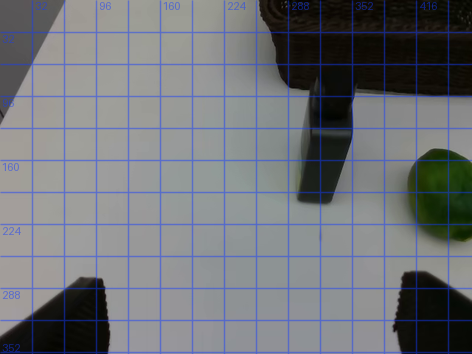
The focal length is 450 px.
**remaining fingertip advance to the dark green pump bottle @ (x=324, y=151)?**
Around 23.8 centimeters.

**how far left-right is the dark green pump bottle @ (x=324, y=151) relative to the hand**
6.7 centimeters right.

